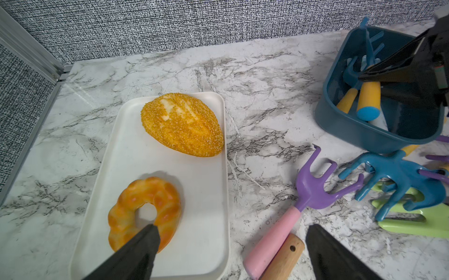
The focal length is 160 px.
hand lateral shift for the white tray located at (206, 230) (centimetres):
3 left
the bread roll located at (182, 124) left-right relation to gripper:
left
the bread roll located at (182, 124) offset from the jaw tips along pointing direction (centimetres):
17
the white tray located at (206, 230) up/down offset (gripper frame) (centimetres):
12 down
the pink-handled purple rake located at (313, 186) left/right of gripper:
right
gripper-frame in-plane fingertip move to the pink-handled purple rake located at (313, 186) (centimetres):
12 right, 7 down
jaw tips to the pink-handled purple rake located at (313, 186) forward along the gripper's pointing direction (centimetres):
12
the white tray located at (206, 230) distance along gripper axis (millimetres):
88
